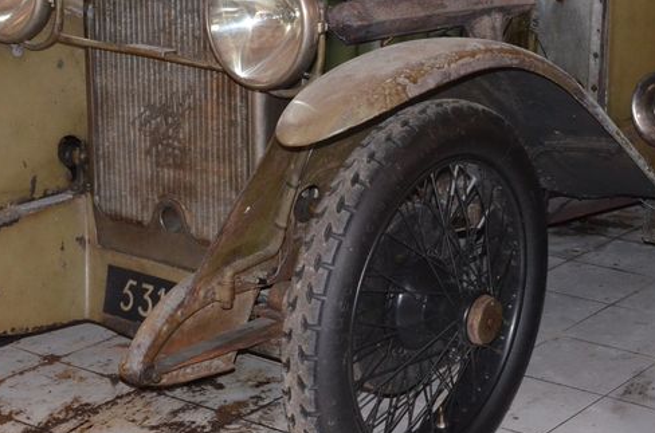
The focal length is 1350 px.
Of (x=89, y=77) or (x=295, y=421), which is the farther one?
(x=89, y=77)

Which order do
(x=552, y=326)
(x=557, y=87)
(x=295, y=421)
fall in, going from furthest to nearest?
(x=552, y=326) > (x=557, y=87) > (x=295, y=421)

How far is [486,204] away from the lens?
10.4 ft

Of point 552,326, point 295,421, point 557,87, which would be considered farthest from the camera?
point 552,326

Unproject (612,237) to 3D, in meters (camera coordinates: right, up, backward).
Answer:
(1.06, -0.08, -4.99)

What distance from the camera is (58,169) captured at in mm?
3730

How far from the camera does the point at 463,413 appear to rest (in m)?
3.21

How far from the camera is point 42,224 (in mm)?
3536

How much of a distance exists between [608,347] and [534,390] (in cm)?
39

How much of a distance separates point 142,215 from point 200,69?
0.45m

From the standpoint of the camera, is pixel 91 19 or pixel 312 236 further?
pixel 91 19

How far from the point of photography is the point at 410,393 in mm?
3132

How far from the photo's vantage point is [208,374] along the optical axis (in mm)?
3071

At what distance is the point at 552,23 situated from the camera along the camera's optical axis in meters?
3.76

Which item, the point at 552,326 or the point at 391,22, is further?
the point at 552,326

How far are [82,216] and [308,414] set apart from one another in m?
1.09

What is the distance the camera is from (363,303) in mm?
3050

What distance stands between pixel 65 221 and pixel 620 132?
1.48 meters

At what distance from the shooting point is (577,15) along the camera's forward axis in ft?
12.2

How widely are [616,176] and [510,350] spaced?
63 cm

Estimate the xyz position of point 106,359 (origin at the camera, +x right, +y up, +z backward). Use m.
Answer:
(-0.62, -0.41, -3.95)

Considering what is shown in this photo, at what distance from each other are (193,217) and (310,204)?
1.11ft

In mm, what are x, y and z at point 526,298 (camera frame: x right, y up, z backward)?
(489, -201, -3307)
